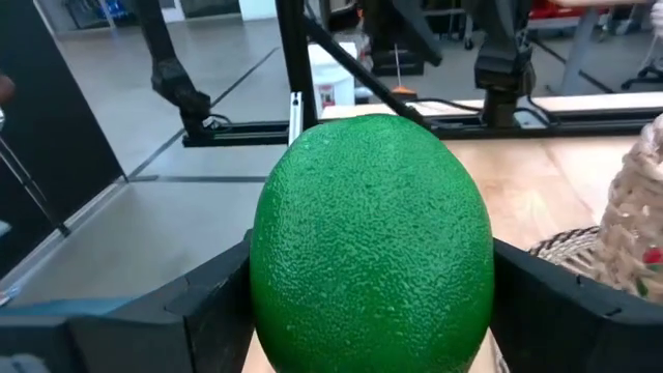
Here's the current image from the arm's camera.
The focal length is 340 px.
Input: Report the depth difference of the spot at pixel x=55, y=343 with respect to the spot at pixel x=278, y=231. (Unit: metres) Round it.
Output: about -0.04 meters
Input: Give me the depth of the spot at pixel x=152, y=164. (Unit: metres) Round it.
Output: about 2.36 meters
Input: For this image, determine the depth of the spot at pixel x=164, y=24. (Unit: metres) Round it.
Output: about 0.60 meters
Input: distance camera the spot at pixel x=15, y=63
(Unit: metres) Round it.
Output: about 1.60 meters
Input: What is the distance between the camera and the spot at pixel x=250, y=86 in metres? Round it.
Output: about 3.36 meters
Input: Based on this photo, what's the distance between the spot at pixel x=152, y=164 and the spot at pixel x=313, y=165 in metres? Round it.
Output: about 2.61 meters
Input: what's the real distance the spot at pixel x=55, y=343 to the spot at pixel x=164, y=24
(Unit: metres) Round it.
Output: about 0.70 meters
